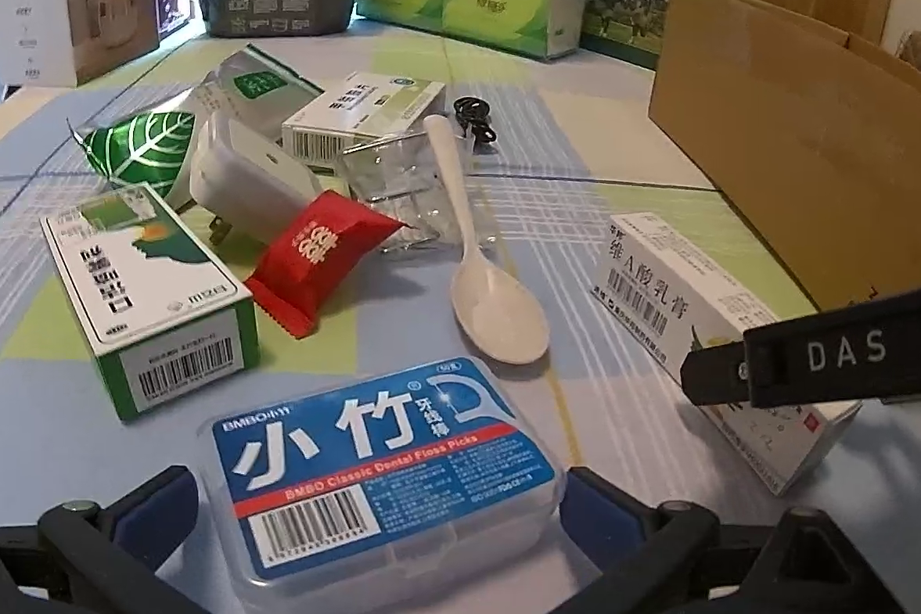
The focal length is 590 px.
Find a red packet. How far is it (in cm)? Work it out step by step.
Position in the image: (336, 230)
Edge pixels: (269, 314), (362, 205)
Span in the image = √((362 - 269)² + (314 - 205)²) = 143 px
Real span ≈ 5.7 cm
Distance = focal length · real span / span in the image = 590 · 5.7 / 143 = 23.5 cm
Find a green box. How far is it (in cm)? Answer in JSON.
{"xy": [167, 322], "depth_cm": 17.8}
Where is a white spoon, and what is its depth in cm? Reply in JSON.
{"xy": [501, 318], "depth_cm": 22.2}
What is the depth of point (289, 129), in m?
0.325
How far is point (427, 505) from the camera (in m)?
0.125
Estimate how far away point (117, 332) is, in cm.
17.3
